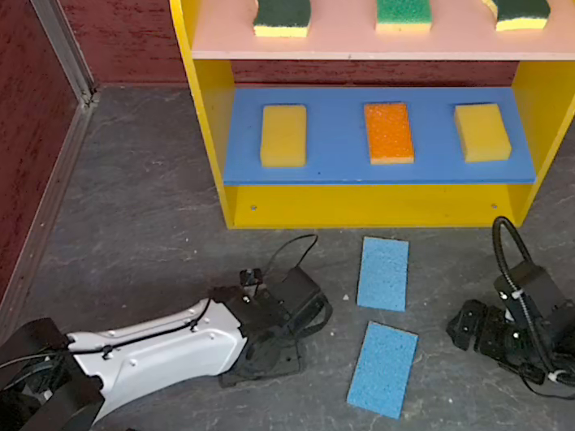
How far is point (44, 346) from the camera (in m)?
0.460
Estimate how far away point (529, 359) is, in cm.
72.2
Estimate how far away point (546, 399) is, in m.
0.851
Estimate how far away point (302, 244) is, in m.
1.009
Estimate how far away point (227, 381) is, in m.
0.770
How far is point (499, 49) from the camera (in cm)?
72.1
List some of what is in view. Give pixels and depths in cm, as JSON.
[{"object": "yellow sponge", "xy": [485, 136], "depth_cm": 93.7}, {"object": "orange sponge", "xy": [390, 137], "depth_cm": 94.3}]
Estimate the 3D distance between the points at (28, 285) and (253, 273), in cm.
43.5
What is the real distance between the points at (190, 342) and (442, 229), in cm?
56.7
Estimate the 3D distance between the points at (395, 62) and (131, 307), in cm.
69.4
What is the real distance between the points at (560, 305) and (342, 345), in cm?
35.3
